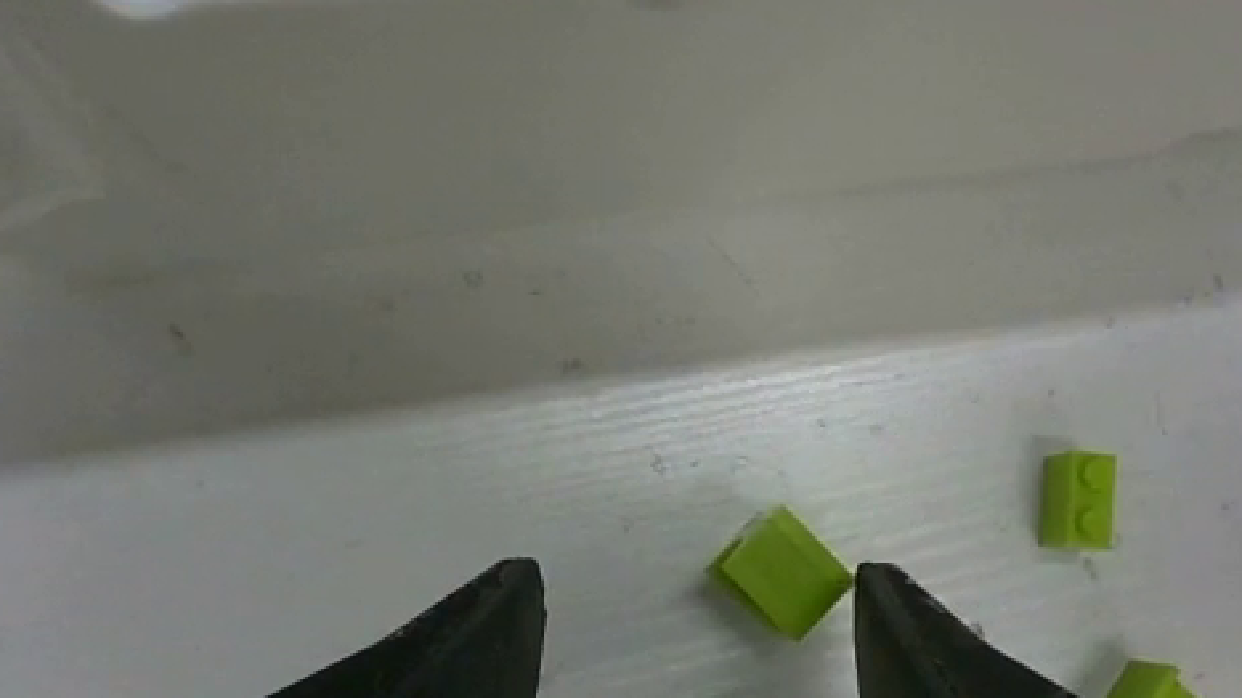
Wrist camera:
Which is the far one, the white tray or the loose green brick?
the loose green brick
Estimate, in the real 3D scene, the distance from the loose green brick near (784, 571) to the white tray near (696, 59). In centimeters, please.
about 7.1cm
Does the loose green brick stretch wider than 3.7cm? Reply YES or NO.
NO
